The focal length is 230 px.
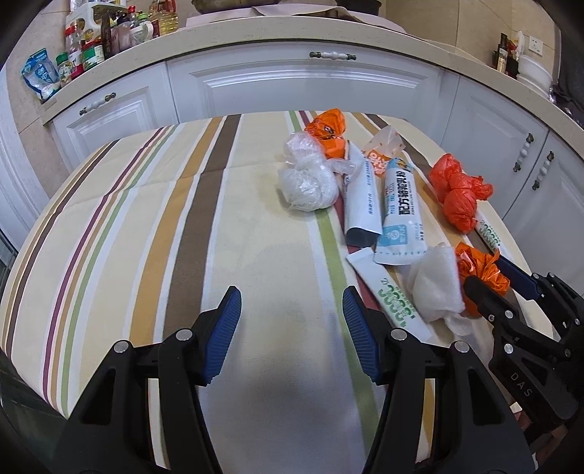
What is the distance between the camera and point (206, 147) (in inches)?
12.06

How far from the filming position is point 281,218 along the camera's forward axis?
0.670 ft

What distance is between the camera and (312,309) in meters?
0.149

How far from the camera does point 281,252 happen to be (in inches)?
7.09

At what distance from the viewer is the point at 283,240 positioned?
188 mm

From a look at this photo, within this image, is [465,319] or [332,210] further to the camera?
[332,210]

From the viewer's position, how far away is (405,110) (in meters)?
0.572

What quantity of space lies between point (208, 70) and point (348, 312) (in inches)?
21.67

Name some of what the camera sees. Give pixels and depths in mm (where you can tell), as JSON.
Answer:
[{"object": "clear plastic bag", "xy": [308, 179]}, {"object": "striped tablecloth", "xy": [226, 226], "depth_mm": 198}, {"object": "ball", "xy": [482, 272], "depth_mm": 127}]

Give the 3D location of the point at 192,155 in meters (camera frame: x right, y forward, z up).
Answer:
(-0.147, 0.293, 0.117)

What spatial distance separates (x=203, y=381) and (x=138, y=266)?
0.155m

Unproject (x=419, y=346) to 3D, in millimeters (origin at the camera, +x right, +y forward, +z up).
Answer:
(45, 64, -40)

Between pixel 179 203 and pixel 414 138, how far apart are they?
1.286 ft

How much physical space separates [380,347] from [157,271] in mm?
176

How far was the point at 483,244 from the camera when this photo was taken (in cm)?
18.0

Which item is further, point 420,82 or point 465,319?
point 420,82

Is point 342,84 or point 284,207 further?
point 342,84

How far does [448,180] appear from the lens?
0.199 m
